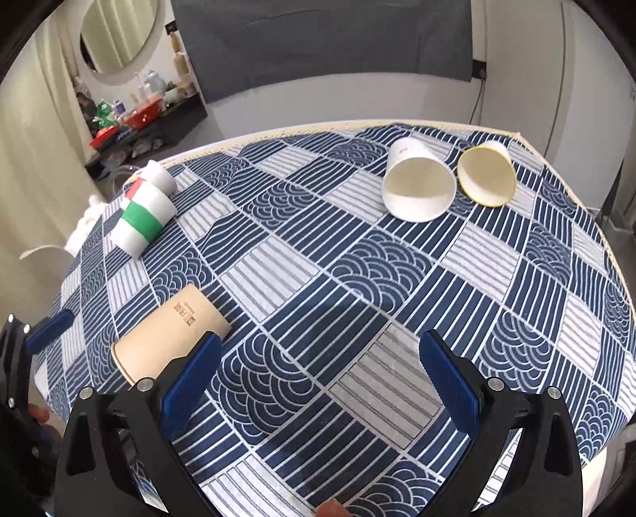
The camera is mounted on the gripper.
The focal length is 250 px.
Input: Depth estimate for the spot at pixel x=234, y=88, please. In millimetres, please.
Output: Around 803 millimetres.
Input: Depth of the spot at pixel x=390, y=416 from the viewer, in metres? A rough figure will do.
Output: Approximately 0.14 metres.
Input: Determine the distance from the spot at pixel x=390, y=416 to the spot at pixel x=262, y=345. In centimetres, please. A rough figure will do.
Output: I'd say 11 centimetres.
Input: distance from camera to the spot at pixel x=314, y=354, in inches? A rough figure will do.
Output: 7 inches from the camera.
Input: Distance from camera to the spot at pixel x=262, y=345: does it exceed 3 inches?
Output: yes
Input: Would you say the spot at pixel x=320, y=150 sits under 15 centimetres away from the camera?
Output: no
